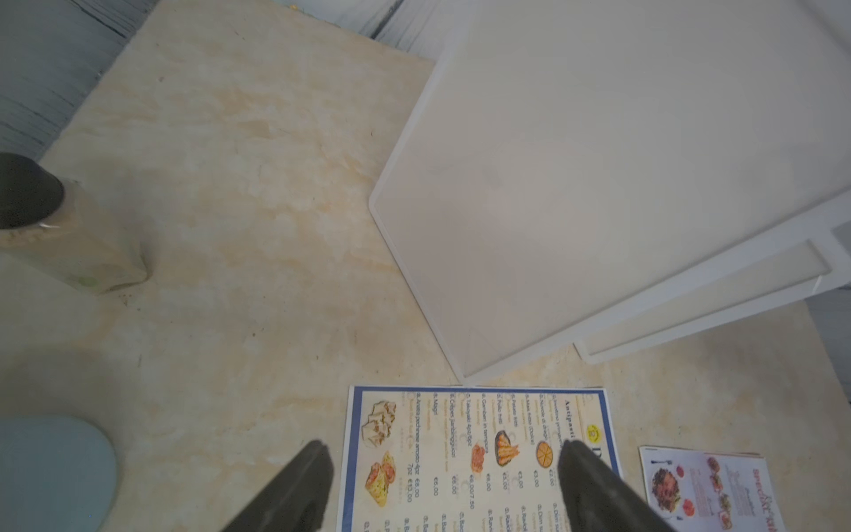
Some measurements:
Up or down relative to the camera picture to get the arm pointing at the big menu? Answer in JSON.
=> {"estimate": "down"}
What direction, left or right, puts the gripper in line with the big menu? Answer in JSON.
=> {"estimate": "right"}
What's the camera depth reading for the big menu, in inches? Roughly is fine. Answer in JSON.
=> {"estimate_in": 11}
